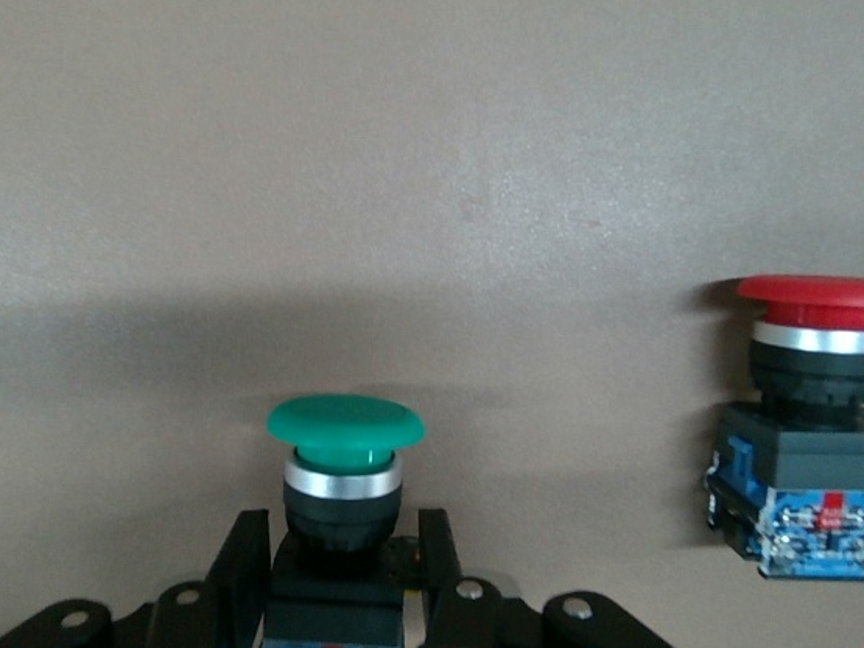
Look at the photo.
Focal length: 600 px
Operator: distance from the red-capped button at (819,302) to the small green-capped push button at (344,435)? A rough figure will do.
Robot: Around 12 centimetres
